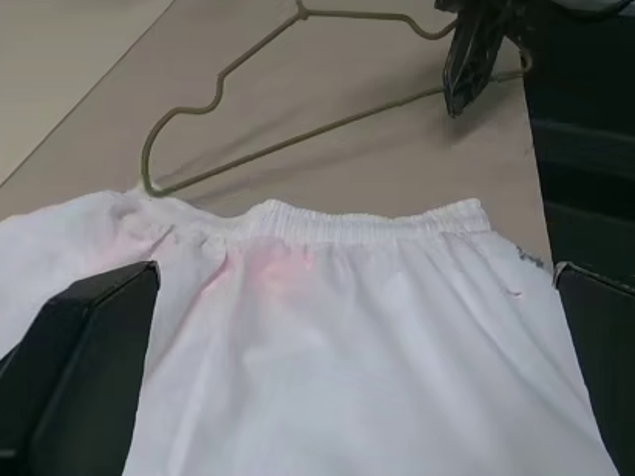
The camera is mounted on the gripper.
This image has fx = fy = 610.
If I'm looking through this camera, how far away is the gathered waistband at 346,220? [centimetres] Return JSON.

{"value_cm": 35.9}

What's the z-distance of the surface at 380,285 from the camera? [centimetres] Return JSON.

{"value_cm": 33.1}

Is the surface at 507,23 set back farther from the camera than the surface at 251,458? Return JSON.

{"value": true}

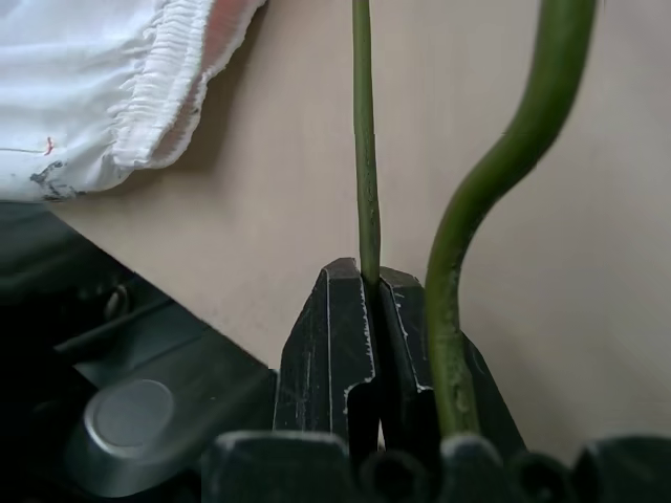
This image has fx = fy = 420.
If I'm looking through this camera, how far away is the surface at 253,351? [centimetres] Return JSON.

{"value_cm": 17.5}

What's the z-distance of the surface at 260,196 from the camera? [centimetres] Return JSON.

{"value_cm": 18.5}

Is the surface at 154,209 set back farther from the camera than the surface at 359,299? Return JSON.

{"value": true}

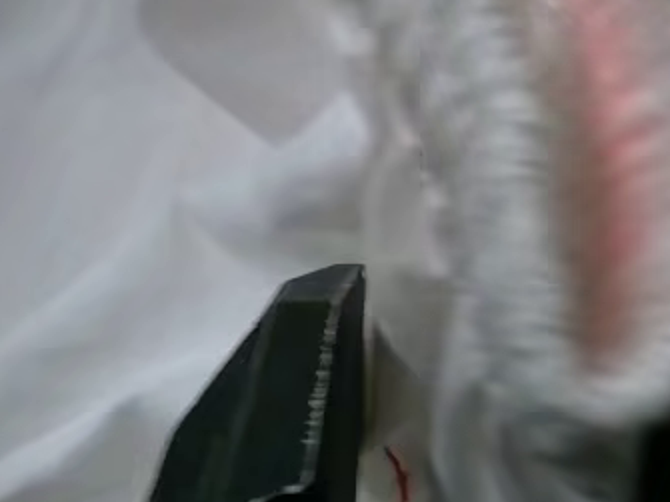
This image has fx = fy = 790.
If I'm looking through this camera, how far away is the surface at 61,41? [centimetres] Return JSON.

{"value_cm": 19.8}

What's the z-distance of the surface at 499,475 from the camera? [centimetres] Return JSON.

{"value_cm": 7.0}

Is the surface at 185,481 set back farther from the camera than the surface at 15,143? Return JSON.

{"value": false}

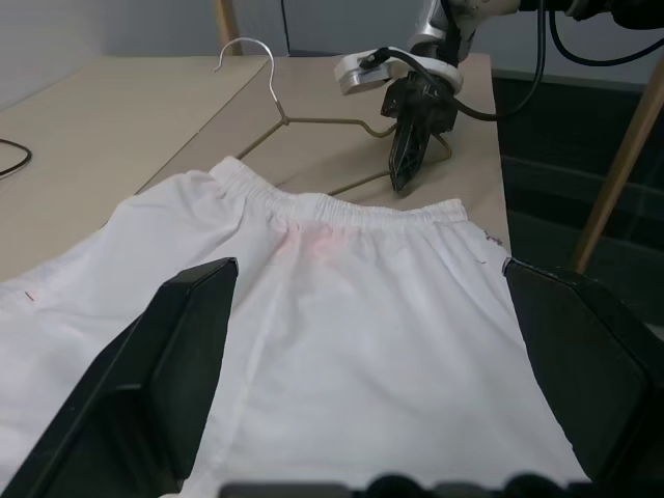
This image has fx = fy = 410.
If I'm looking through this camera, how far away is the surface at 269,192? [centimetres] Return JSON.

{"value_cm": 39.5}

What's the z-distance of the gathered waistband at 332,214 from the camera? [centimetres] Return JSON.

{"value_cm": 35.9}

Is the surface at 117,451 set back farther from the camera than the surface at 279,252? Return JSON.

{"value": false}

